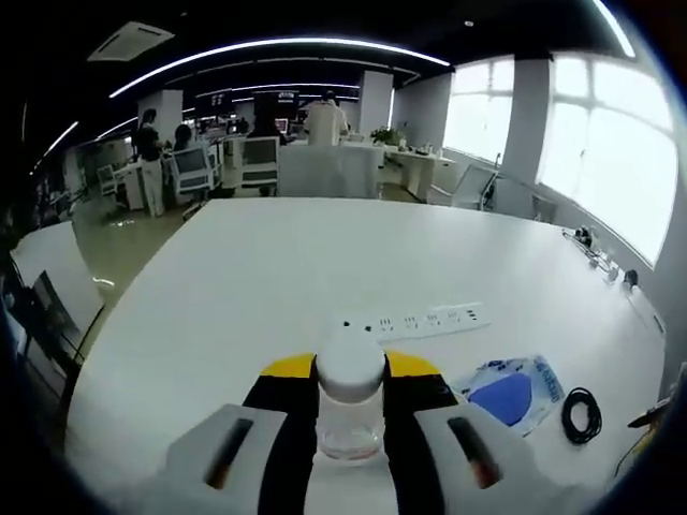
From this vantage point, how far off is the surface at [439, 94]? Around 355.9 cm.
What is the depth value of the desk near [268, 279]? Around 40.2 cm.
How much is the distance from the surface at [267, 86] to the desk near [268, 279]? Around 584.8 cm.
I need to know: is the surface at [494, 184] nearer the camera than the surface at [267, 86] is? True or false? True.
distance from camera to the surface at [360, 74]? Around 438.5 cm.
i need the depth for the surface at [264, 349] Around 27.5 cm.
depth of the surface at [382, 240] Around 56.5 cm.
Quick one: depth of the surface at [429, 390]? Around 7.5 cm.
